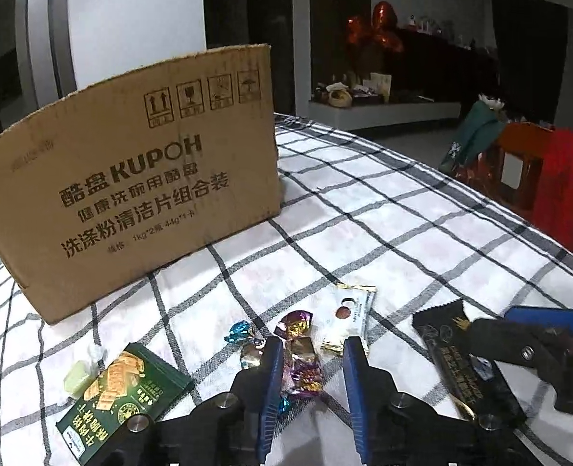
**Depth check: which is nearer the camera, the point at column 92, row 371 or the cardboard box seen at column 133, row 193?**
the point at column 92, row 371

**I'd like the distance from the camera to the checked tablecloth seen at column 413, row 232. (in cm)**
24.5 cm

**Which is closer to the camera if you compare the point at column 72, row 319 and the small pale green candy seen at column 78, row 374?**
the small pale green candy seen at column 78, row 374

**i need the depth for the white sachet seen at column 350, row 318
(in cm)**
16.5 cm

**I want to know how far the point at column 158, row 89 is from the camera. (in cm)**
15.9 cm

